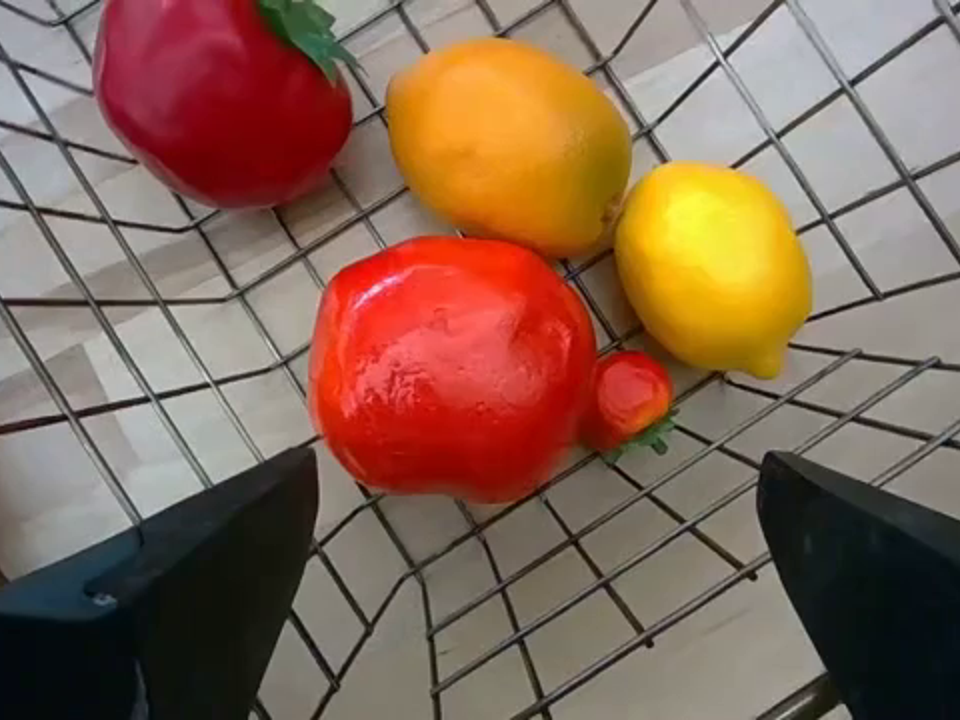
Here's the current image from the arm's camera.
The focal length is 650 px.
Prompt: Tell me how wide the lemon is.
1) 17 centimeters
2) 5 centimeters
3) 3 centimeters
4) 10 centimeters
Response: 2

Prompt: What is the distance between the camera and the lemon?
1) 18 centimeters
2) 8 centimeters
3) 38 centimeters
Response: 1

